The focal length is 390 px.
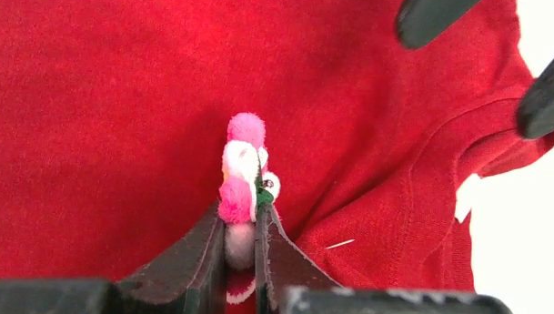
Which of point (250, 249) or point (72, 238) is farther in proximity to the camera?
point (72, 238)

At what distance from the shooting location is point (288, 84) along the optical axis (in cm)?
18.8

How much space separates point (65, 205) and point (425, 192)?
161 mm

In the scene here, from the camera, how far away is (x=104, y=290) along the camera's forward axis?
1.31 inches

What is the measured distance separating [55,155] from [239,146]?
7.1 centimetres

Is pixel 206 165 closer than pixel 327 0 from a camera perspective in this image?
Yes

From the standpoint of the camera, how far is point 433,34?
0.130m

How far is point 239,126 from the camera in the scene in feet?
0.446

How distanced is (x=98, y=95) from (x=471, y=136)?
192mm

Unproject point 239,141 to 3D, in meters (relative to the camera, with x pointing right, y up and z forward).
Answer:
(-0.013, 0.005, 0.132)

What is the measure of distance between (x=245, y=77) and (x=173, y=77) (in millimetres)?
32

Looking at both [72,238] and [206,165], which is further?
[206,165]

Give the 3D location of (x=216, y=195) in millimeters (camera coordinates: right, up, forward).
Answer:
(-25, -16, 164)

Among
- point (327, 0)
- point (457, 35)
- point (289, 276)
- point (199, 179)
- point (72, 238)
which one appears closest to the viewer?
point (289, 276)

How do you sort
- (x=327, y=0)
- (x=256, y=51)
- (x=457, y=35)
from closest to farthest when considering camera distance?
(x=256, y=51) < (x=327, y=0) < (x=457, y=35)

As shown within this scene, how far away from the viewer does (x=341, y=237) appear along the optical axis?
0.169 meters

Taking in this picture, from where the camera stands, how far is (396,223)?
181mm

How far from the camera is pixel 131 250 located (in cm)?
14.6

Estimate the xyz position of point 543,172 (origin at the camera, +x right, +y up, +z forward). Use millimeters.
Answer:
(171, -10, 260)

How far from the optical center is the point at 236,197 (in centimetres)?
12.0

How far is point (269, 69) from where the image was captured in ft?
0.607

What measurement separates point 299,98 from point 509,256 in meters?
0.160

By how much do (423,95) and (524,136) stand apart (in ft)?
0.399
